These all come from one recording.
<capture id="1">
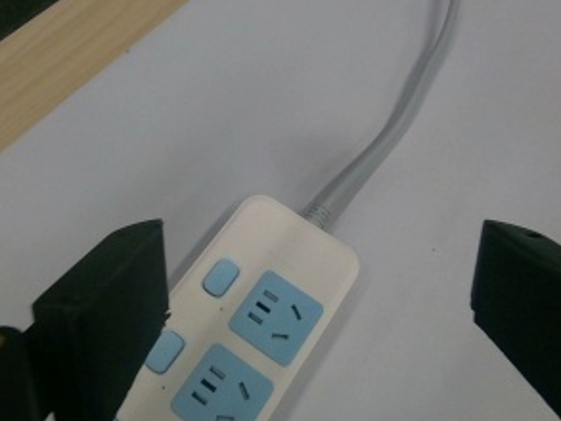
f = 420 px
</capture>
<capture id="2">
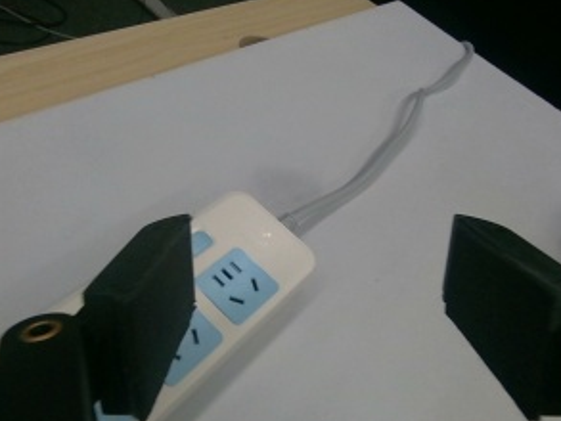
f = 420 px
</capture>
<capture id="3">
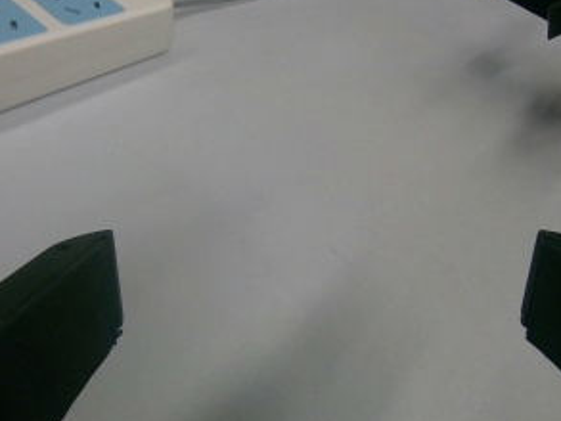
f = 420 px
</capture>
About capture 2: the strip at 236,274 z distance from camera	22 cm
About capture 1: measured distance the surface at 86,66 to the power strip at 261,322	24 cm
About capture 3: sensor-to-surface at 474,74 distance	35 cm
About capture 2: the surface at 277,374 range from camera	23 cm
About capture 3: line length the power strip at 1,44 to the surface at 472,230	24 cm
